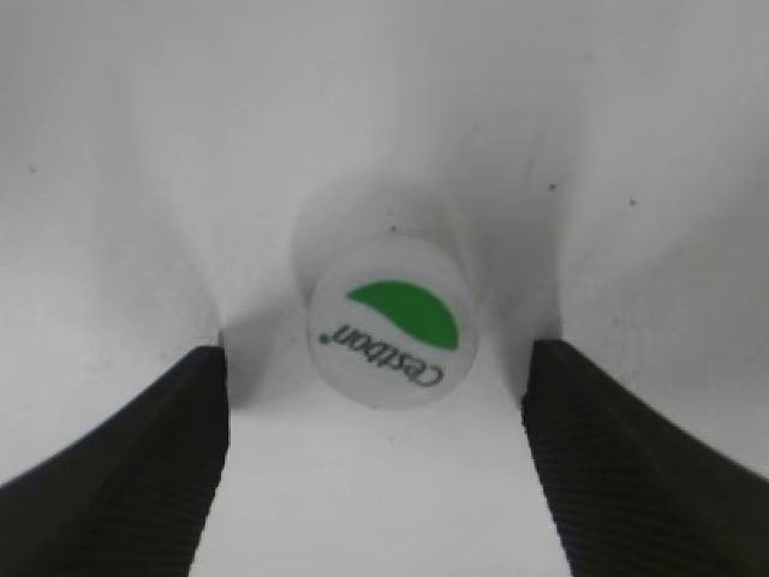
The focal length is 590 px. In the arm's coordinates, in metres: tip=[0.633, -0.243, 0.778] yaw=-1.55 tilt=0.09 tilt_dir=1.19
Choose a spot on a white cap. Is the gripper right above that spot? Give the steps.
White cap: at (392, 321)
Where the gripper would land: (382, 390)
Offset right in the image ≈ 0.003 m
Offset up in the image ≈ 0.028 m
Image right, in the arm's axes = (cos(yaw), sin(yaw)) = (cos(-1.55), sin(-1.55)) = (0.021, -1.000)
Image up, in the arm's axes = (-sin(yaw), cos(yaw)) = (1.000, 0.021)
Move = offset right * image right + offset up * image up = 0.003 * (0.021, -1.000) + 0.028 * (1.000, 0.021) = (0.028, -0.002) m
New position = tip + move = (0.633, -0.243) + (0.028, -0.002) = (0.661, -0.245) m
Distance to move = sqrt(0.028^2 + (-0.002)^2) = 0.028 m
Lined up (within 0.02 m)? 0.028 >= 0.02, so no
